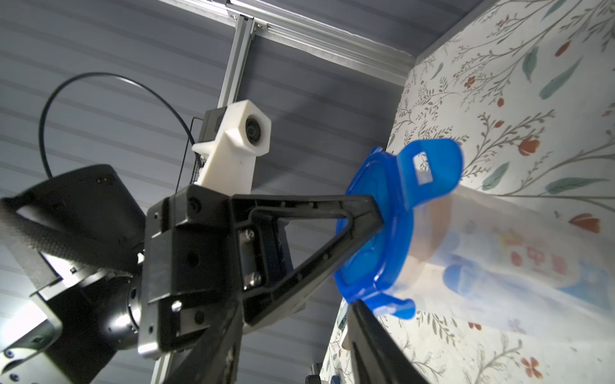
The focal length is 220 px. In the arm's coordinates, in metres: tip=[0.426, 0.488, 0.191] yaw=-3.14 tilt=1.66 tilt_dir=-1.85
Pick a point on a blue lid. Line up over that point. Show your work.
Blue lid: at (364, 279)
Going straight down, the gripper lands at: (299, 311)
Error right in the picture ≈ 0.016 m
Error up in the picture ≈ 0.014 m
Picture right, in the arm's axes = (cos(yaw), sin(yaw)) = (cos(-3.14), sin(-3.14)) = (-1.000, -0.002)
Picture up, in the arm's axes = (-sin(yaw), cos(yaw)) = (0.002, -1.000)
Move = error right · picture right + error up · picture up = 0.016 · (-1.000, -0.002) + 0.014 · (0.002, -1.000) = (-0.016, -0.014) m
Goal = tip + move = (0.426, 0.488) + (-0.016, -0.014) = (0.410, 0.474) m
Distance to move = √((-0.016)² + (-0.014)²) = 0.021 m
Already lined up (within 0.02 m)? 0.021 ≥ 0.02, so no
